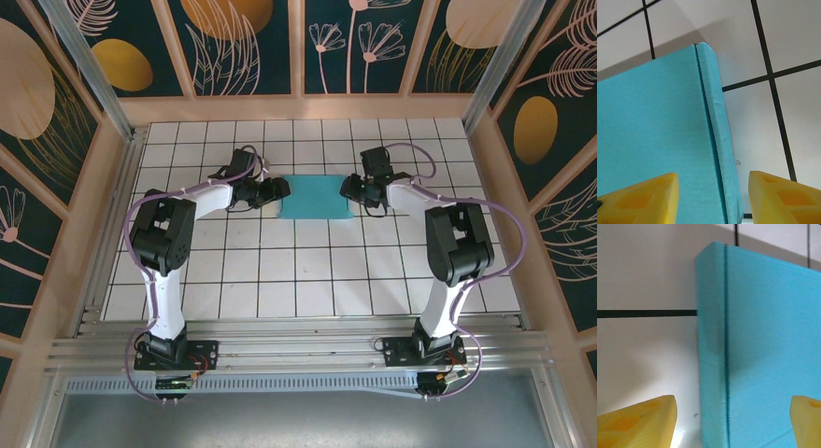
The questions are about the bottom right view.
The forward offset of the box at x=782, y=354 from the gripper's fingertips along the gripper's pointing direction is 1.7 in.
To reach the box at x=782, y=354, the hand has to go right.
